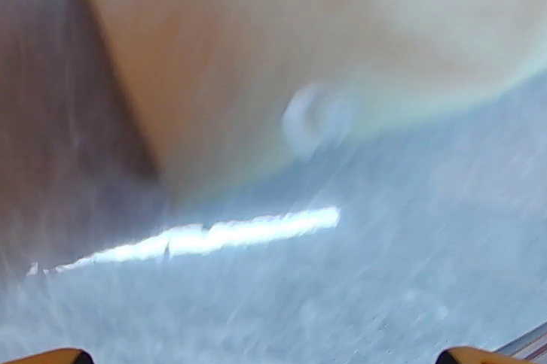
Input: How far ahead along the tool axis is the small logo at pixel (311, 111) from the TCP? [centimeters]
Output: Roughly 7.9 cm.
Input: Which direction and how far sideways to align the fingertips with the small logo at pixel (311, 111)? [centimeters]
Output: 2.8 cm right.
